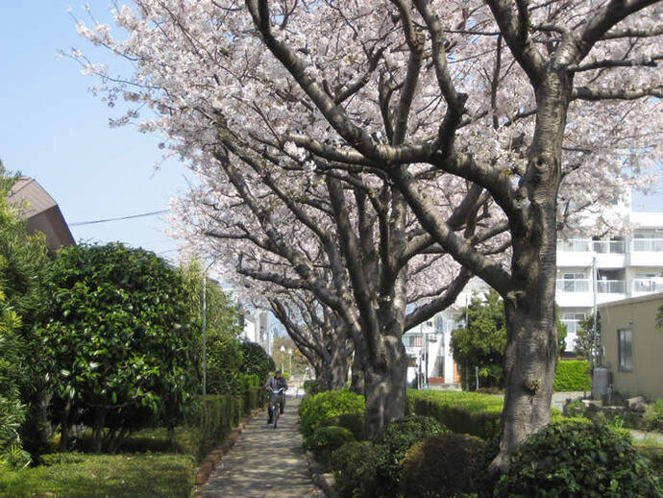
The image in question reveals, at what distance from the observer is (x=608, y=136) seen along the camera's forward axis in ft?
44.3

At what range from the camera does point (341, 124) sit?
706 centimetres

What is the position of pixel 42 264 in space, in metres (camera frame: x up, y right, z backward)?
(-0.15, -2.78, -8.23)

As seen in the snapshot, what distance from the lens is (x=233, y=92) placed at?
10.7 meters

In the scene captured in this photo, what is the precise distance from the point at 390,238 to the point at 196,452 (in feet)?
14.3

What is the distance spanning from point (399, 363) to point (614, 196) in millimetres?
5634

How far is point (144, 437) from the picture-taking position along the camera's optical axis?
12.0 metres

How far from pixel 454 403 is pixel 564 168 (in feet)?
17.9

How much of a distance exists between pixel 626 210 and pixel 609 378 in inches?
991

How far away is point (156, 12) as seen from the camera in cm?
1230

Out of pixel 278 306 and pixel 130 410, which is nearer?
pixel 130 410

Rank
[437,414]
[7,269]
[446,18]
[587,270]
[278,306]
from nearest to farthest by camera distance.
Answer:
[7,269] → [446,18] → [437,414] → [278,306] → [587,270]

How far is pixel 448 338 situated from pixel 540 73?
67949mm

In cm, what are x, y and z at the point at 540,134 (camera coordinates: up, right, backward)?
(97, 177, -723)

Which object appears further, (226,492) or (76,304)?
(226,492)

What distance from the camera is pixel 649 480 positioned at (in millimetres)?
5500

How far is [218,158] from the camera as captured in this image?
43.3 feet

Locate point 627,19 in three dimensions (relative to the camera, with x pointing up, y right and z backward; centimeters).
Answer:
(269, 347, -1002)

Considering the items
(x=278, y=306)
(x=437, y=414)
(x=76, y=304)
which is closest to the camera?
(x=76, y=304)

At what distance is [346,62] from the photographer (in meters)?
10.9

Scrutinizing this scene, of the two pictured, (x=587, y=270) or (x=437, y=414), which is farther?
(x=587, y=270)

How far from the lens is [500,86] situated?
12719 mm

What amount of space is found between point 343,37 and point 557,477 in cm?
790
